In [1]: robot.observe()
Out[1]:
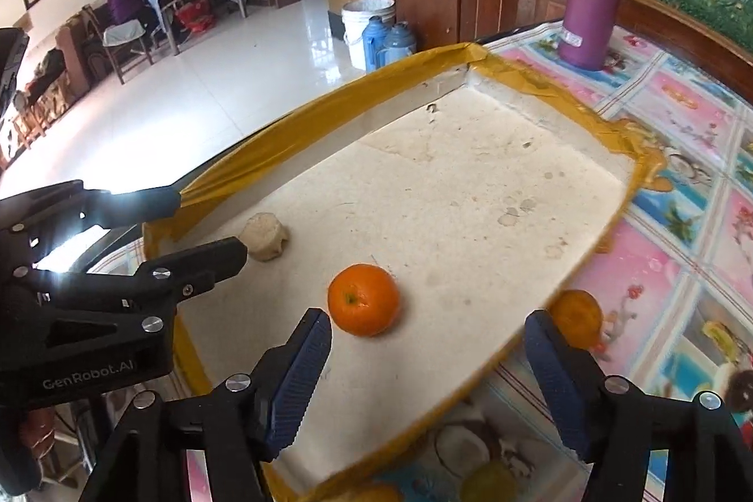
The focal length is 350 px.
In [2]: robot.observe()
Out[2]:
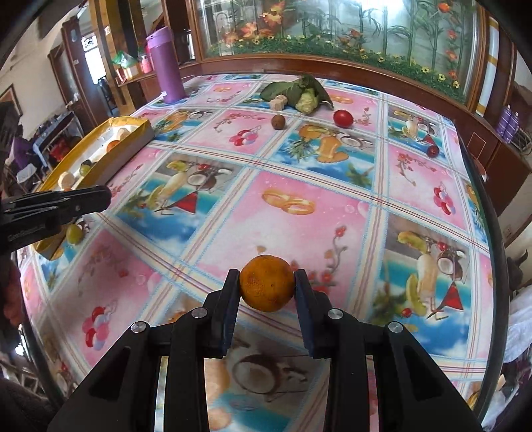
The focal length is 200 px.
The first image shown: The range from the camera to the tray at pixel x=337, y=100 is 230 millimeters.
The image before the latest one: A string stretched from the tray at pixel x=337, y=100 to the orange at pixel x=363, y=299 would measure 146 millimeters.
